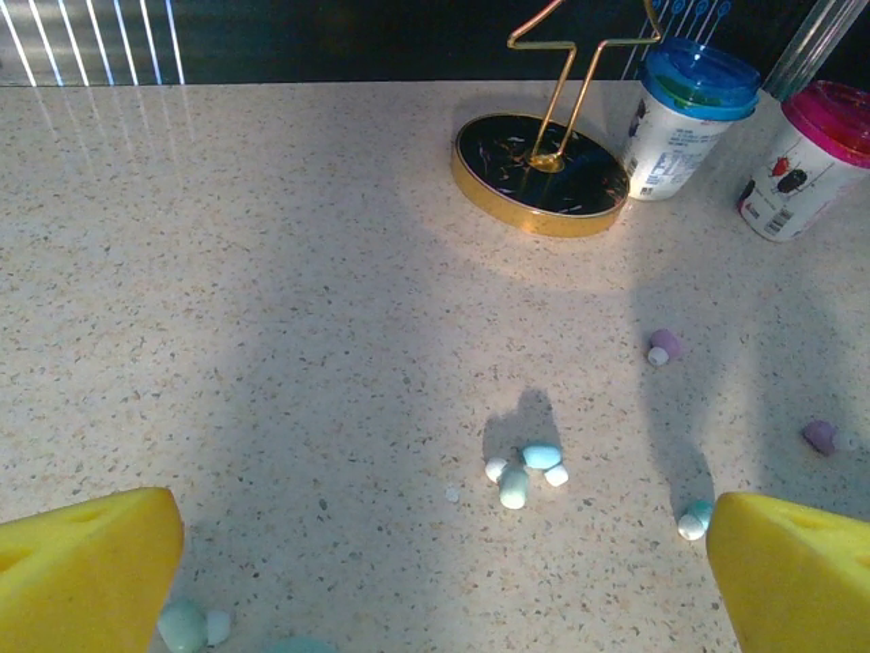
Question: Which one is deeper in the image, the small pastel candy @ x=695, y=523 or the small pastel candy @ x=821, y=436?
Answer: Of the small pastel candy @ x=821, y=436 and the small pastel candy @ x=695, y=523, the one sitting further away is the small pastel candy @ x=821, y=436.

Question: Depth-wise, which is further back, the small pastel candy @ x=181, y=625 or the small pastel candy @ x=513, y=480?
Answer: Given the small pastel candy @ x=181, y=625 and the small pastel candy @ x=513, y=480, the farther one from the lens is the small pastel candy @ x=513, y=480.

